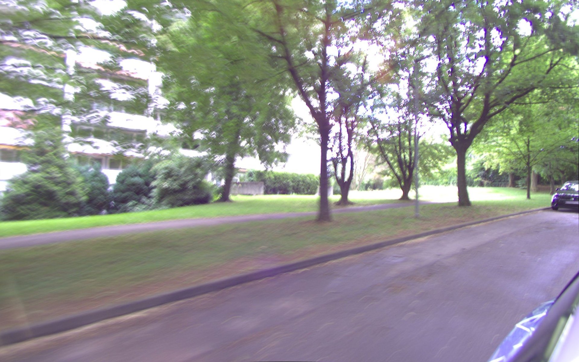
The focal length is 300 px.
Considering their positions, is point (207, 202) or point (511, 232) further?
point (207, 202)

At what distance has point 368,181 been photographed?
71.5 m

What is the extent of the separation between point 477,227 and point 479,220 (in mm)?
1111

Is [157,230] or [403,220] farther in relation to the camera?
[403,220]

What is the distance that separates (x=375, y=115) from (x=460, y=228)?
1927 cm

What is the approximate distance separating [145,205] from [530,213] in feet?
72.9

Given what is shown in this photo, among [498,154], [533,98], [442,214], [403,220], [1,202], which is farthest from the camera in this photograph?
[498,154]

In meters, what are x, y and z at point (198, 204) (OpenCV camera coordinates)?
(-6.01, 1.80, 20.67)

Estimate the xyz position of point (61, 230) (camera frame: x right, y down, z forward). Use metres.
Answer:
(-7.44, 1.70, 9.91)

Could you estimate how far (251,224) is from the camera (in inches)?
404

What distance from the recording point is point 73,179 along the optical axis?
56.9 ft

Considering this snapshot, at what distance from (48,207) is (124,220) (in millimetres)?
8100

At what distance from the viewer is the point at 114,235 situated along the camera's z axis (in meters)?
8.70

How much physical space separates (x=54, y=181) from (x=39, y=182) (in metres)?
0.68

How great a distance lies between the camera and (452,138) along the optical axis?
1578 centimetres

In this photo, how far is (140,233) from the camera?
903 cm

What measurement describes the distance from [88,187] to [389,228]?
60.5ft

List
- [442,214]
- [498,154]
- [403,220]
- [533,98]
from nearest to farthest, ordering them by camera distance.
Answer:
1. [403,220]
2. [442,214]
3. [533,98]
4. [498,154]

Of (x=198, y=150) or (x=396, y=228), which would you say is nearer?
(x=396, y=228)

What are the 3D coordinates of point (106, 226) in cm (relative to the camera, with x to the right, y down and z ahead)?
(-645, 168, 1076)

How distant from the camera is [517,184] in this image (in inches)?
1751

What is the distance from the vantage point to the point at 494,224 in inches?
383

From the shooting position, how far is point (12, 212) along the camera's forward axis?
15523mm
